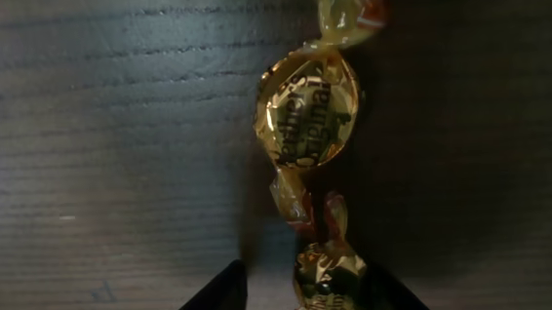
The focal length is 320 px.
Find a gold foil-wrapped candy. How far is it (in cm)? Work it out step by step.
Position in the image: (308, 97)
Edges: (307, 53), (307, 168)
Apparent size = 168 - 53 = 115 px
Physical size ≈ 2.3 cm
Distance from the camera = focal length · physical size / apparent size = 320 · 2.3 / 115 = 6.4 cm
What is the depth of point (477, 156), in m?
0.083
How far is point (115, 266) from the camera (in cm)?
10.1
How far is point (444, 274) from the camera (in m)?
0.102
